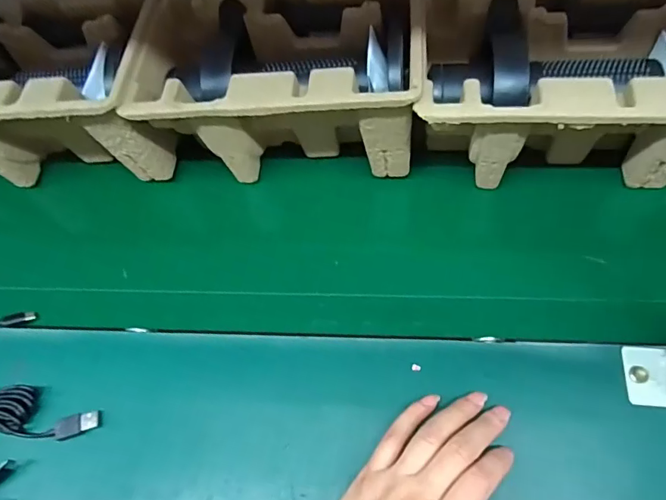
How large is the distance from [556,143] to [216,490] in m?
0.377

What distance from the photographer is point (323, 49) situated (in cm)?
40.9

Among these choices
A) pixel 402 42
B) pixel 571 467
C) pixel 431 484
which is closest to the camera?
pixel 431 484

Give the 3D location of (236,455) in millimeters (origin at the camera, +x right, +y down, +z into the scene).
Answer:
(-69, 148, 349)

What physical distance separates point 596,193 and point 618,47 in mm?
121

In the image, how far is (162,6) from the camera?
1.367 ft

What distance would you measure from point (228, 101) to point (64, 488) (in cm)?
30.2

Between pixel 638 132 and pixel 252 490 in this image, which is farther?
pixel 638 132

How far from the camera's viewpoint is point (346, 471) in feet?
1.061

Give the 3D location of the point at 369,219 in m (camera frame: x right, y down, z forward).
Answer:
(0.037, -0.031, 0.473)

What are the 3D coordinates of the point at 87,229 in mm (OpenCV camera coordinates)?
(-270, -23, 543)

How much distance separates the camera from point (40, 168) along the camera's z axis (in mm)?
487

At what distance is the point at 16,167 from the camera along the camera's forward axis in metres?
0.455

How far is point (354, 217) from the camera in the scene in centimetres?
47.2

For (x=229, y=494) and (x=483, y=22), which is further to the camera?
(x=483, y=22)

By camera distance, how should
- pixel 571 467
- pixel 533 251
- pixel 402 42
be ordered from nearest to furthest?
1. pixel 571 467
2. pixel 402 42
3. pixel 533 251

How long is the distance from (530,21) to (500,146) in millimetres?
98

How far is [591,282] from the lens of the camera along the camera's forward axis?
0.418 m

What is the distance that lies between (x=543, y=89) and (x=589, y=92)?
31mm

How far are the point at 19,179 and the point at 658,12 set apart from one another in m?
0.563

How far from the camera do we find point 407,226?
47.3 centimetres

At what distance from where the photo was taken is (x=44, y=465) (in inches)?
14.29
